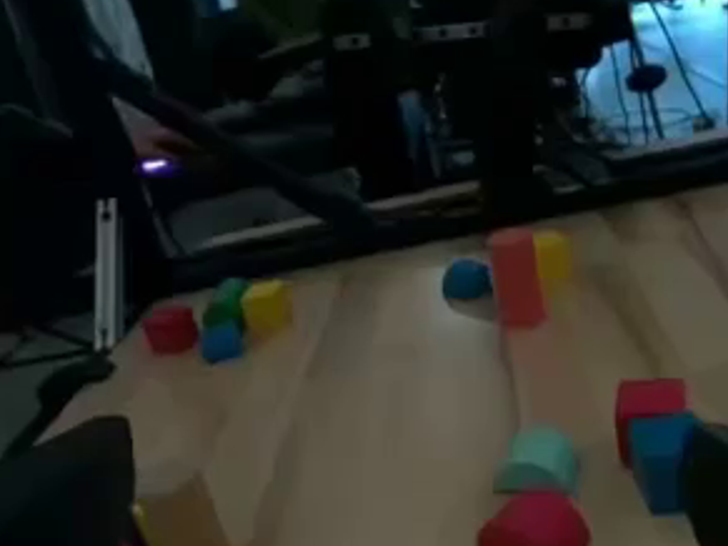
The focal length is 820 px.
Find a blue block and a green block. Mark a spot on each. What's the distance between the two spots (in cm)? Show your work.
Blue block: at (659, 434), depth ≈ 34.8 cm
Green block: at (541, 469), depth ≈ 37.2 cm
Gap across the image ≈ 4.8 cm
Depth gap = 37.2 - 34.8 = 2.4 cm
Distance = sqrt(gap across the image^2 + depth gap^2) = sqrt(4.8^2 + 2.4^2) = 5.4 cm
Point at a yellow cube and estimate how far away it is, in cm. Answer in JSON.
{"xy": [268, 309], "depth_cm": 64.6}
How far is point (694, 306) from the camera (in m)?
0.508
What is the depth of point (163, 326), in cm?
66.7
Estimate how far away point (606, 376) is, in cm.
45.9
